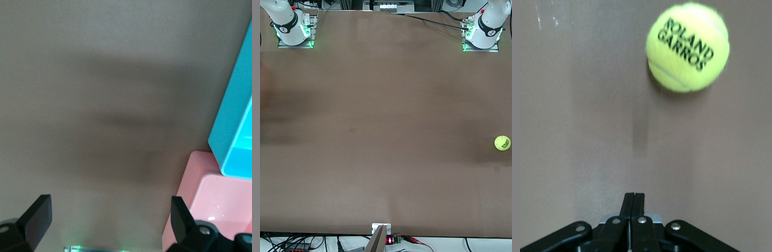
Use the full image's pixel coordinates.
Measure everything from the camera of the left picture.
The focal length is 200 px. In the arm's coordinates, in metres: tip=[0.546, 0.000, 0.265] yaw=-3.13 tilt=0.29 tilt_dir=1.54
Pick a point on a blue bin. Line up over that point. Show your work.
Blue bin: at (241, 105)
Spot straight below the gripper: (121, 104)
Error right in the image ≈ 0.198 m
Error up in the image ≈ 0.021 m
Image right, in the arm's axes = (cos(yaw), sin(yaw)) = (cos(-3.13), sin(-3.13)) = (-1.000, -0.012)
Image up, in the arm's axes = (-sin(yaw), cos(yaw)) = (0.012, -1.000)
Move = error right · image right + error up · image up = 0.198 · (-1.000, -0.012) + 0.021 · (0.012, -1.000) = (-0.198, -0.023) m
New position = tip + move = (0.546, 0.000) + (-0.198, -0.023) = (0.348, -0.023) m
Distance to move = √((-0.198)² + (-0.023)²) = 0.199 m
Lined up before the move (within 0.02 m)? 0.199 ≥ 0.02, so no
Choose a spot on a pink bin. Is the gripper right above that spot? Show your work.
Pink bin: at (204, 194)
Spot straight below the gripper: (121, 104)
Error right in the image ≈ 0.203 m
Error up in the image ≈ -0.234 m
Image right, in the arm's axes = (cos(yaw), sin(yaw)) = (cos(-3.13), sin(-3.13)) = (-1.000, -0.012)
Image up, in the arm's axes = (-sin(yaw), cos(yaw)) = (0.012, -1.000)
Move = error right · image right + error up · image up = 0.203 · (-1.000, -0.012) + (-0.234) · (0.012, -1.000) = (-0.206, 0.232) m
New position = tip + move = (0.546, 0.000) + (-0.206, 0.232) = (0.340, 0.232) m
Distance to move = √((-0.206)² + 0.232²) = 0.310 m
Lined up (within 0.02 m)? 0.310 ≥ 0.02, so no
